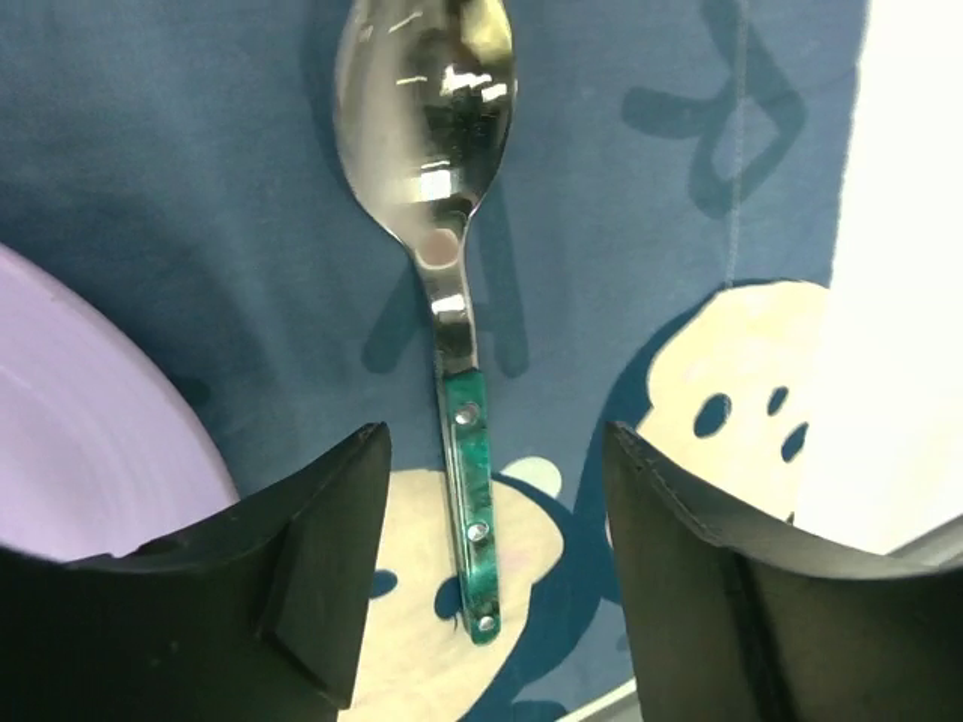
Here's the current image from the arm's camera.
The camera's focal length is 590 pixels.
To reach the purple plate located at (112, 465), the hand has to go left.
